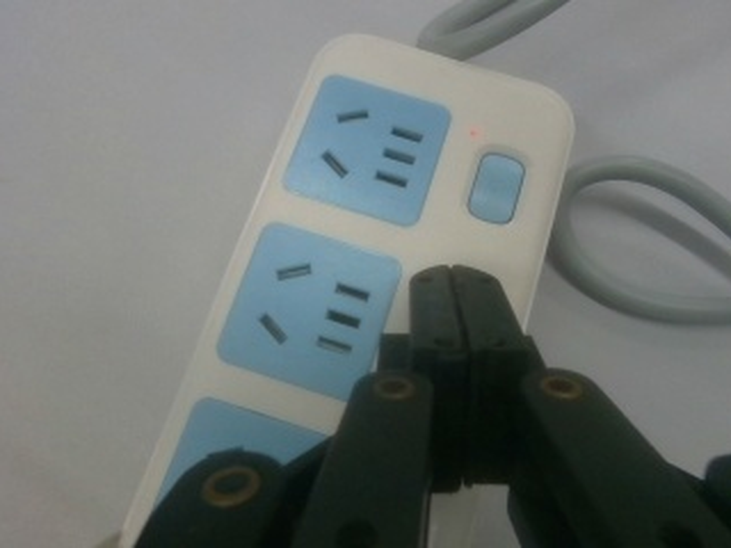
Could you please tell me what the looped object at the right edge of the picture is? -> A grey power cable
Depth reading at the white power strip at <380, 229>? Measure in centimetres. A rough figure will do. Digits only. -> 12
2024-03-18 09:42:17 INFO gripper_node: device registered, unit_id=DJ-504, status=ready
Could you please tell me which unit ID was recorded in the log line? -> DJ-504
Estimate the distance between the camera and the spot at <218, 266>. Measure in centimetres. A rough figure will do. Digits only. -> 15
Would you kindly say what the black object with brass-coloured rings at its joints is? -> A robot gripper
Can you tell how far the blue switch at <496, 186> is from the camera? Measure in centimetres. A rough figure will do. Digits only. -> 12
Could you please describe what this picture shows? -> A black gripper is positioned over a white power strip with blue socket panels and a blue switch, lying on a pale surface with its grey cable nearby.
